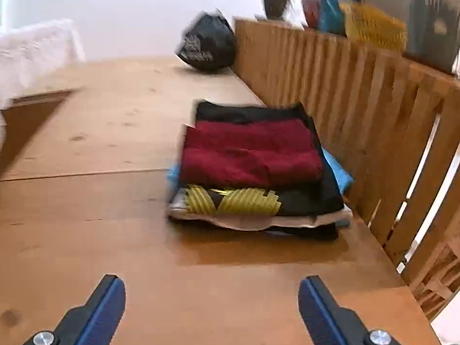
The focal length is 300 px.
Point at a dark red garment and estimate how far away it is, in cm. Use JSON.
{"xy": [267, 154], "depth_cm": 44.2}
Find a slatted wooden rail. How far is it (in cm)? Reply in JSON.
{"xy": [416, 136], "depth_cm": 31.7}
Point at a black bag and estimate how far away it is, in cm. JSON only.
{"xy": [208, 47], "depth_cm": 115.5}
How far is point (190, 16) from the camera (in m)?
1.432
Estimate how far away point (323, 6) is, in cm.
55.2
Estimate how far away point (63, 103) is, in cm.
88.6
